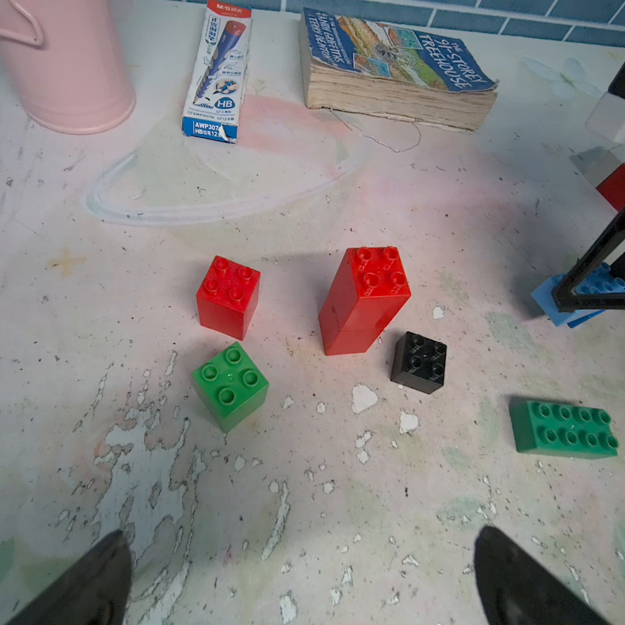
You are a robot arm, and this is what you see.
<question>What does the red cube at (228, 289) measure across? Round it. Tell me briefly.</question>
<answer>Width-wise, the red cube at (228, 289) comes in at 4 centimeters.</answer>
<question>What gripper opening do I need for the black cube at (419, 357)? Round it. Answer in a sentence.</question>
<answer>The real-world width of the black cube at (419, 357) is close to 4 centimeters.</answer>
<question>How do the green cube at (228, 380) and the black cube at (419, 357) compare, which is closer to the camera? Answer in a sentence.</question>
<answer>Of the green cube at (228, 380) and the black cube at (419, 357), the lower depth value goes to the green cube.</answer>
